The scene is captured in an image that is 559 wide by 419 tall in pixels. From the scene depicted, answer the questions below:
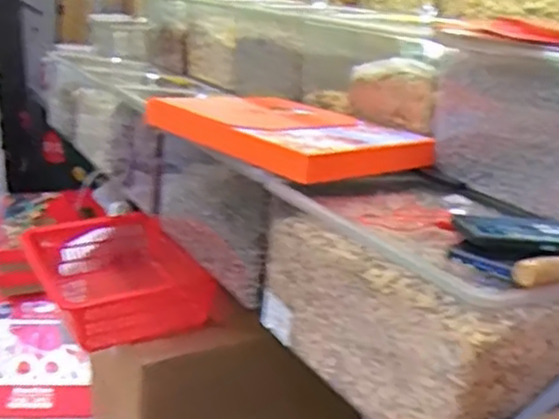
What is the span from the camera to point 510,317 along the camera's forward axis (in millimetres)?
609

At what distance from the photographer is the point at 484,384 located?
23.86 inches

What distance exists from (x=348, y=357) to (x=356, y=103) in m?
0.518

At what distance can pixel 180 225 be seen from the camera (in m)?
1.210

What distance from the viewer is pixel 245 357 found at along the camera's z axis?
1266 millimetres

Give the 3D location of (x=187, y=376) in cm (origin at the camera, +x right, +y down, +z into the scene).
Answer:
(-16.4, 29.8, 124.7)

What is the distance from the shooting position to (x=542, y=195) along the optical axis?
83.2 centimetres

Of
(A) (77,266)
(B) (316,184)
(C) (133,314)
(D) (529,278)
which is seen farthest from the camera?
(A) (77,266)

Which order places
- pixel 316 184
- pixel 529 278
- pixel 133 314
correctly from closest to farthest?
pixel 529 278, pixel 316 184, pixel 133 314

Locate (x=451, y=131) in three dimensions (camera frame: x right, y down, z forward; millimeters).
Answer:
(230, -105, 919)

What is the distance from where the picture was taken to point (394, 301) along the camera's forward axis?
668 mm

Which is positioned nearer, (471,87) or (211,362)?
(471,87)

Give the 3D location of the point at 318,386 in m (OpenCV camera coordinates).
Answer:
(0.077, 0.346, 1.349)

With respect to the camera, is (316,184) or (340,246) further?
(316,184)

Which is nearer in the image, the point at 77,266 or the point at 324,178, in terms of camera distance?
the point at 324,178

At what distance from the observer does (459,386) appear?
601 mm

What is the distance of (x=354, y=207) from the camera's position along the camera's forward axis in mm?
863

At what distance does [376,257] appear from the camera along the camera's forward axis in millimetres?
725

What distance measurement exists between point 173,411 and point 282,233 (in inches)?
22.48

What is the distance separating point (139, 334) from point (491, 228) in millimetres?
742

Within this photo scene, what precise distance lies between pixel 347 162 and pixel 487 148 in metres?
0.182

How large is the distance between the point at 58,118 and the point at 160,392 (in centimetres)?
98.3

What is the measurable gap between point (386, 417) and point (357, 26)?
0.838 m
